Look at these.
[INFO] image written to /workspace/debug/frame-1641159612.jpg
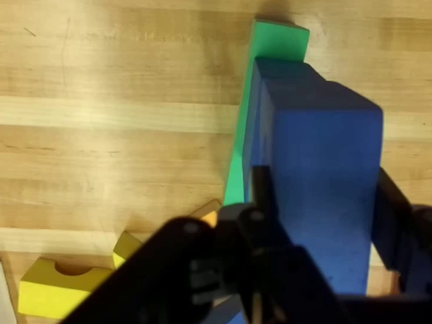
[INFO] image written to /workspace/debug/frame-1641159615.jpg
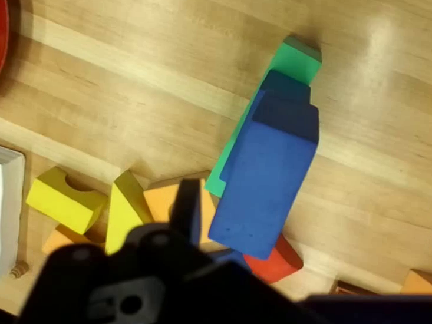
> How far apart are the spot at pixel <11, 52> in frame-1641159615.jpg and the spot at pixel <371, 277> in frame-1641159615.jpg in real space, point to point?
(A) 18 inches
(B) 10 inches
(A)
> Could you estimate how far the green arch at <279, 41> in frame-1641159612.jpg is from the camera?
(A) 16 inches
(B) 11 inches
(B)
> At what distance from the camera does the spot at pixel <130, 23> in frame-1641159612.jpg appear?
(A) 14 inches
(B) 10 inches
(A)
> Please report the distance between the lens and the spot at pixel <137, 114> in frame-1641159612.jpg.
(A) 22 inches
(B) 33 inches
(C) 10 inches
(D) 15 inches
(D)
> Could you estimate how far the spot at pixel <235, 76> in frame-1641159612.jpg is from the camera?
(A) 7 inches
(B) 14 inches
(B)
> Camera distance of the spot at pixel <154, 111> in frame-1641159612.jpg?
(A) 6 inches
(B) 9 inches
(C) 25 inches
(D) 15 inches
(D)
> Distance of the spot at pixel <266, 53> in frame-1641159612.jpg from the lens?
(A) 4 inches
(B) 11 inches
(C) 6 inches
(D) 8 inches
(B)
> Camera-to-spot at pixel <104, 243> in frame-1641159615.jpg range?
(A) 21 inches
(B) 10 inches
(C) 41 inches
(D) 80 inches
(A)
